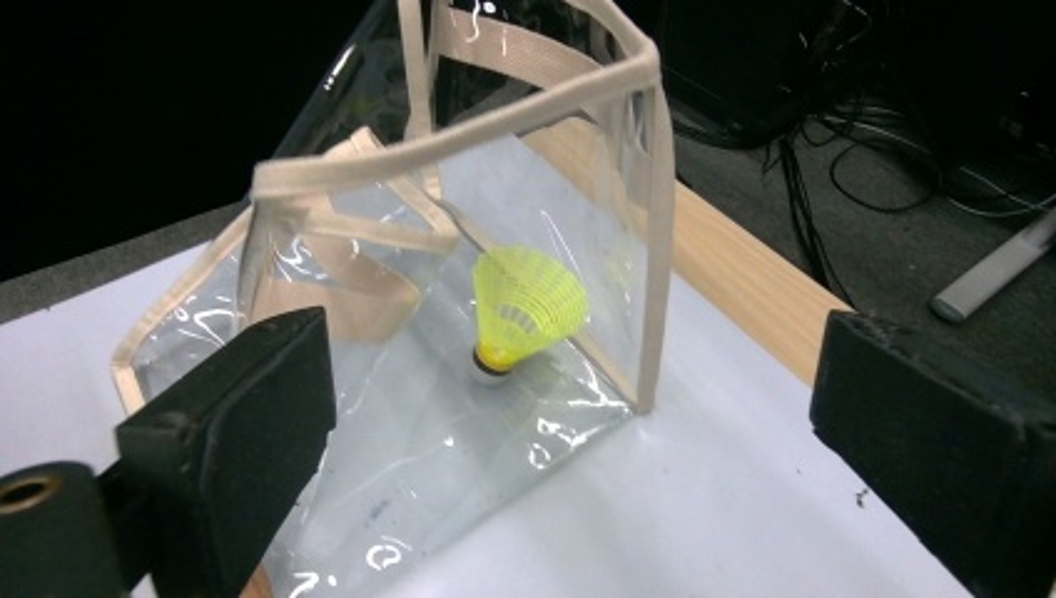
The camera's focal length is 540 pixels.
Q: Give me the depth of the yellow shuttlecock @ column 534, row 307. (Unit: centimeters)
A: 29.8 centimeters
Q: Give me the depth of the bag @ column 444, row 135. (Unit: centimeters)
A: 15.9 centimeters
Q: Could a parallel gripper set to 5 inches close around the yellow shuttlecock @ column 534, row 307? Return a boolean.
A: true
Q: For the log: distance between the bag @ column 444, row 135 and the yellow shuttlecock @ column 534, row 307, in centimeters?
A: 15.2 centimeters
